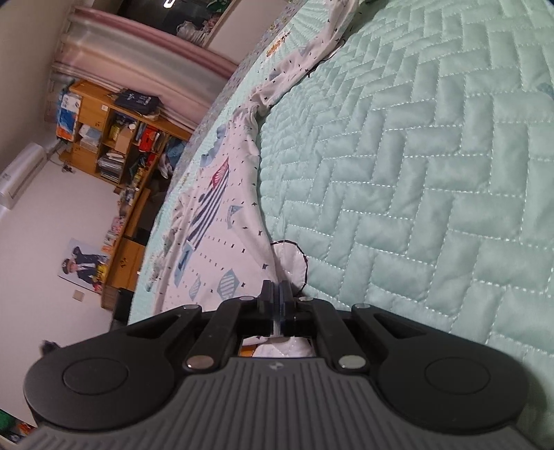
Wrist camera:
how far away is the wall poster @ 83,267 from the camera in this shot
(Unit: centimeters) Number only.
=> 187.0
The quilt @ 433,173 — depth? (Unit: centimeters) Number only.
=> 8.9
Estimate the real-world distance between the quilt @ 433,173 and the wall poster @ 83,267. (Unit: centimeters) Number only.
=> 258.6
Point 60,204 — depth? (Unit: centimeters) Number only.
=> 201.2
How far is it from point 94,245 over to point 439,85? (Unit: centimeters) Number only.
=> 272.0
